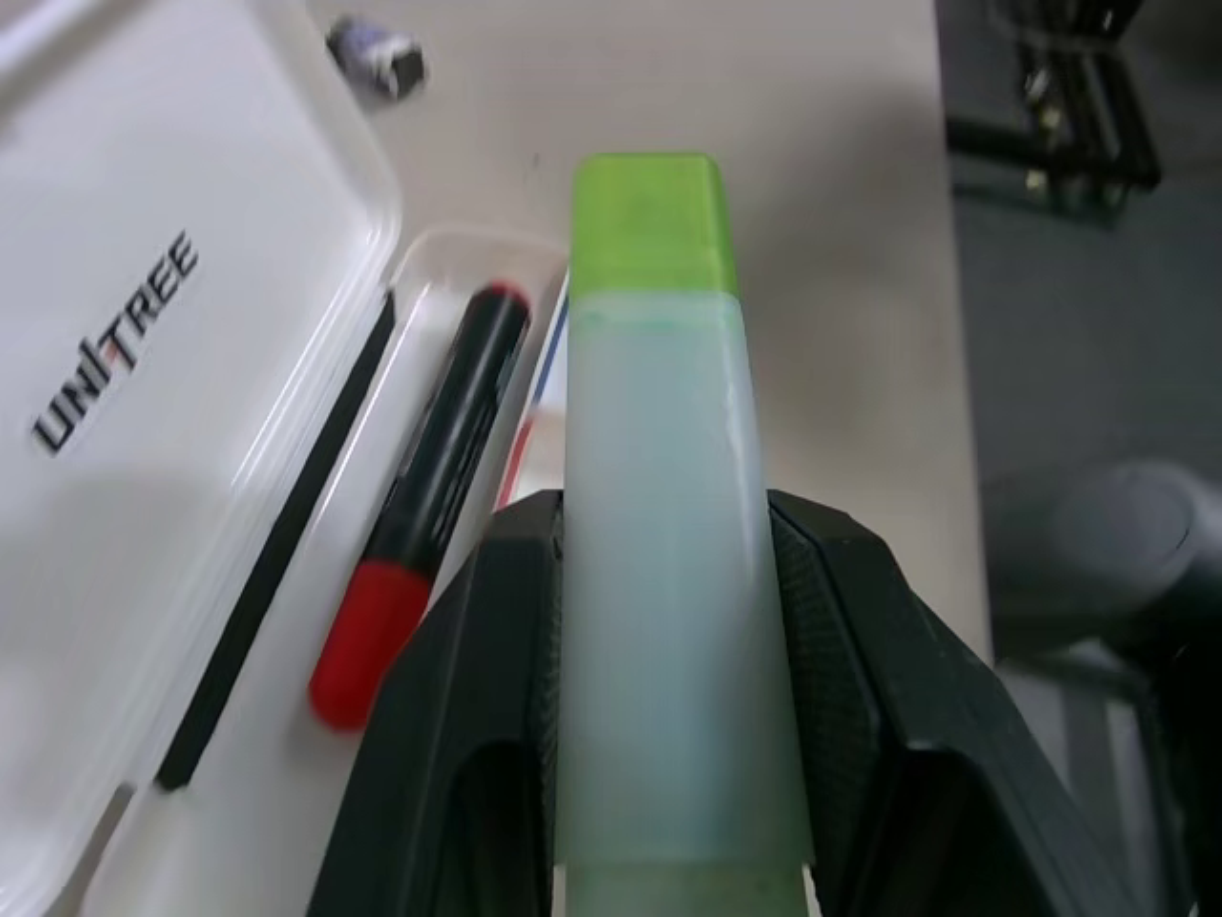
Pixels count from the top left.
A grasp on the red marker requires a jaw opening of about 1.8 centimeters.
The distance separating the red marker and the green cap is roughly 9.8 centimeters.
